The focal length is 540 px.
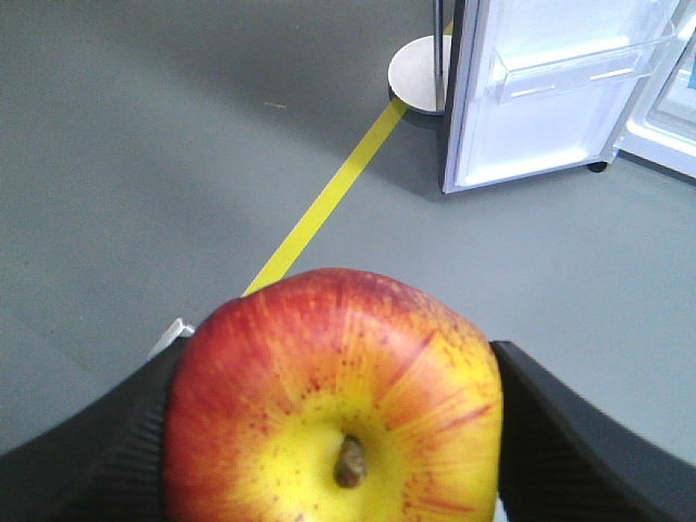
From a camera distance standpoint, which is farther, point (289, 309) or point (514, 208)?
point (514, 208)

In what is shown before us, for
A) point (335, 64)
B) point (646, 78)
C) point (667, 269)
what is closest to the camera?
point (646, 78)

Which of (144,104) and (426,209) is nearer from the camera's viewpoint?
(426,209)

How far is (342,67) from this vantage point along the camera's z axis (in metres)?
1.548

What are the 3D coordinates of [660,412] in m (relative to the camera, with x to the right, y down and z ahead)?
(0.587, 0.319, 1.019)

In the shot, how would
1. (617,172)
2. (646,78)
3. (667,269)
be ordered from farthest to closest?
(617,172) > (667,269) > (646,78)

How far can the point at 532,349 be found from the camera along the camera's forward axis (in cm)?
111.4

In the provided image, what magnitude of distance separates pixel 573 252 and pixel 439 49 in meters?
0.603

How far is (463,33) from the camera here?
83.9cm

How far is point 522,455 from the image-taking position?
0.325 feet

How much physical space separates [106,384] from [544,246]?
997 mm

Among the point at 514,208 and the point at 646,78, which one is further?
the point at 514,208

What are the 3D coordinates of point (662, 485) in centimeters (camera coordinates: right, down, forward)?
(4.0, 3.1, 6.9)

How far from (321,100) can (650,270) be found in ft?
2.996

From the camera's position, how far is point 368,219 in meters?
1.291

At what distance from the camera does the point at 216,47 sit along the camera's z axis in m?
1.648

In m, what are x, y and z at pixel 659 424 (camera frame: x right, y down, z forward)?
(0.580, 0.339, 1.009)

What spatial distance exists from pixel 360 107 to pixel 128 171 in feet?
2.110

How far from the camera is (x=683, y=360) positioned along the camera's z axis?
106.0 cm

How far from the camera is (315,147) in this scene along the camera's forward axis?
55.77 inches

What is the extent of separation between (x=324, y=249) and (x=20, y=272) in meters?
0.746

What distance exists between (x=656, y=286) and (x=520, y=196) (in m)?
0.341

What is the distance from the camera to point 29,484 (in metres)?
0.068
